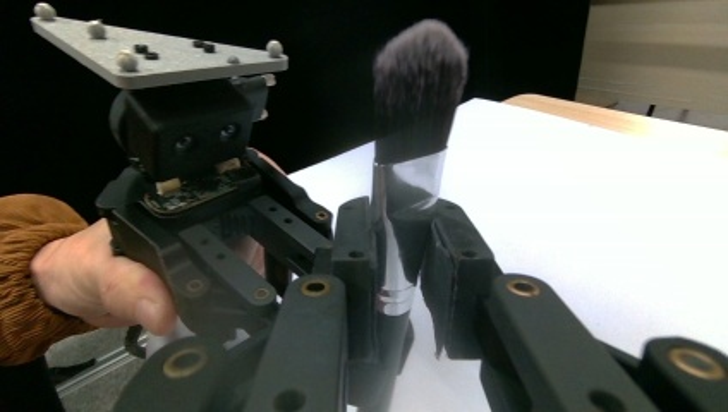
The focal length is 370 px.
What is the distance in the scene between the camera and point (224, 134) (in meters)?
0.15

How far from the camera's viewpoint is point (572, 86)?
1.17 metres

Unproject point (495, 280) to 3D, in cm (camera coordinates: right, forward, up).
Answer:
(2.6, 7.3, -1.5)

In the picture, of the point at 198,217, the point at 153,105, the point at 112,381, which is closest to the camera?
the point at 153,105

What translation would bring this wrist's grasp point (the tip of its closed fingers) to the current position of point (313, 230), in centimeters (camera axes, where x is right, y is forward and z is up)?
(-3.0, 4.5, -0.4)

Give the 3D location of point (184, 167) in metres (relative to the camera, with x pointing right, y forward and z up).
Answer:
(-0.071, 0.148, 0.015)

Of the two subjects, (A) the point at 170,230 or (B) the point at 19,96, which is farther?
(B) the point at 19,96

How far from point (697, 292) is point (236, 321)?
26.8 cm

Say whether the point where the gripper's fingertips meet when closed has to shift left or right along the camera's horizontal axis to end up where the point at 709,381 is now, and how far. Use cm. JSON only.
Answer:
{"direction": "right", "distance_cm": 3.6}

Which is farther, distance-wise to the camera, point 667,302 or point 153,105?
point 667,302

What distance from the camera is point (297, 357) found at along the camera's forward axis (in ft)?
0.16

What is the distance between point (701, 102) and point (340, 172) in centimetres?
136.5

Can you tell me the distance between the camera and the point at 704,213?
0.28m

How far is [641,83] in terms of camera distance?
1.32 metres

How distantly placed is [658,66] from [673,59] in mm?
47

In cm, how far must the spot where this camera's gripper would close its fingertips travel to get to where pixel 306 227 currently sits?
5.6

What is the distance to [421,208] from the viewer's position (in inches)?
3.36

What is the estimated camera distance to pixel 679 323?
21.3 cm

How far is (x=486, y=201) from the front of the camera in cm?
35.0

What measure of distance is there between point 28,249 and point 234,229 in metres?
0.12

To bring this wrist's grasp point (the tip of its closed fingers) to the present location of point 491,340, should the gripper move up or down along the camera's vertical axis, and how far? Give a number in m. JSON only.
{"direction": "down", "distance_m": 0.019}

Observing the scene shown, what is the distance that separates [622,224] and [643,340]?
4.32 inches

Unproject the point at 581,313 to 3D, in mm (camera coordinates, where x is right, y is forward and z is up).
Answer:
(136, 232, -68)

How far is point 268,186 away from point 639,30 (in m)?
1.57

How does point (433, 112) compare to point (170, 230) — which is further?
point (170, 230)

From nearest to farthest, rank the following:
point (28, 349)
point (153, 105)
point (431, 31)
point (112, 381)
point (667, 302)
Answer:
1. point (431, 31)
2. point (153, 105)
3. point (28, 349)
4. point (667, 302)
5. point (112, 381)

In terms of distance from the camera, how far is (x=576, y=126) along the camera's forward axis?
0.43m
